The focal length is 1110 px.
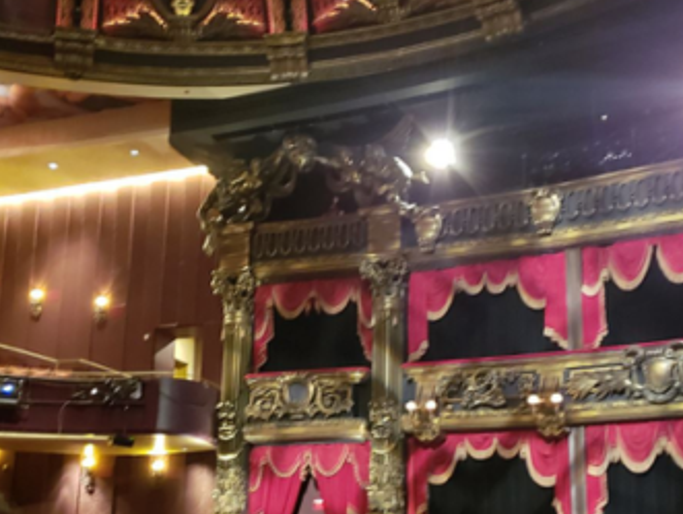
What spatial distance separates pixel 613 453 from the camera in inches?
571

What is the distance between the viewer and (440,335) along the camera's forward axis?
16.1 metres

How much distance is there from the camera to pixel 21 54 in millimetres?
16939

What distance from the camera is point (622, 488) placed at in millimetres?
14493

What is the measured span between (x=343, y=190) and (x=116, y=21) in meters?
4.45

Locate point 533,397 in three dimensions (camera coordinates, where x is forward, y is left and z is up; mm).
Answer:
(14872, -2543, -1882)

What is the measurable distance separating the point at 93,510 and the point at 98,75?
7.90m

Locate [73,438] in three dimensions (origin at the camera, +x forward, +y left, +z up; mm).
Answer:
(18626, 4627, -3128)

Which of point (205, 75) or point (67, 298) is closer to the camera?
point (205, 75)

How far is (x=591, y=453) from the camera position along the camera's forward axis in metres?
14.7

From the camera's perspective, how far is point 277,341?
55.9ft

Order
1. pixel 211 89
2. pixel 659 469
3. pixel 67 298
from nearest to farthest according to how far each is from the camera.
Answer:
pixel 659 469 < pixel 211 89 < pixel 67 298

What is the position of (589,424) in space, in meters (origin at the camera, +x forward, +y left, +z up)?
(14.73, -3.25, -2.22)

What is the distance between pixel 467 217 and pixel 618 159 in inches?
85.9

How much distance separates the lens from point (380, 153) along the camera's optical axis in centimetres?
1659

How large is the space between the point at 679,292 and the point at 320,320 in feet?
16.9

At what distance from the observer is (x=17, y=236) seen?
72.5ft

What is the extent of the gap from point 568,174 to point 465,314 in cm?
241

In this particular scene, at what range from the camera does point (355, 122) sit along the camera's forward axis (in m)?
17.1

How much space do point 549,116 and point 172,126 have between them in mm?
6042

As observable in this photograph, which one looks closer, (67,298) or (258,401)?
(258,401)

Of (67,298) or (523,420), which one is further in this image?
(67,298)

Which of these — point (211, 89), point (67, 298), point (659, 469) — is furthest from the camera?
point (67, 298)
